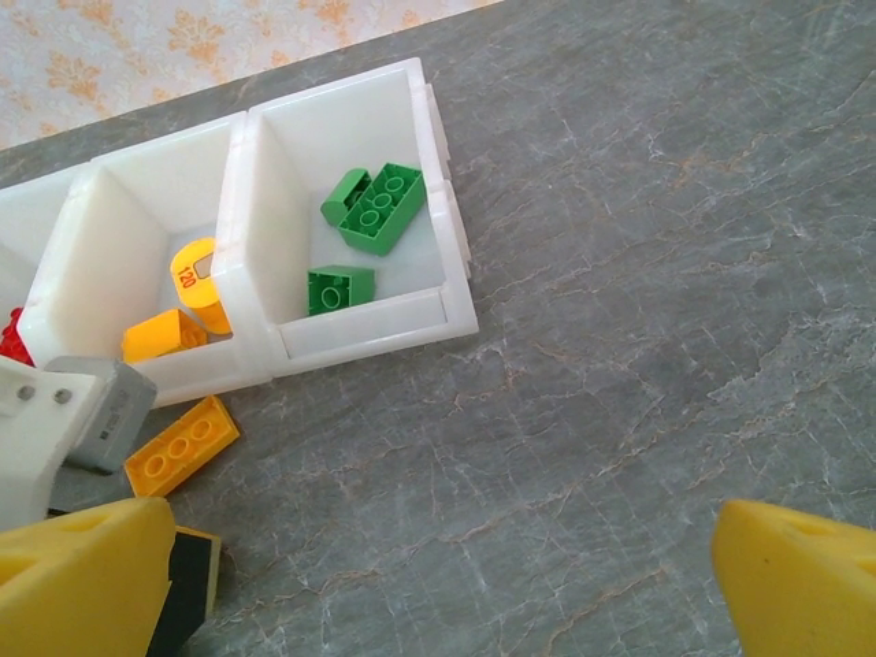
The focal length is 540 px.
To crop the red lego near (7, 345) out of this picture while leaving the blocky green lego near (388, 205) in, which edge, left or right, should the crop come from?
a) left
b) right

a)

If your gaze crosses the photo side to side and lands on the red lego near (7, 345) later than the orange brick near (169, 459), which edge is it heading toward, right or left?
a) left
b) right

a)

Working right-to-left across the frame, which of the orange brick near (169, 459) and the blocky green lego near (388, 205) gets handled last, the blocky green lego near (388, 205) or the orange brick near (169, 459)?
a) the orange brick
b) the blocky green lego

a)

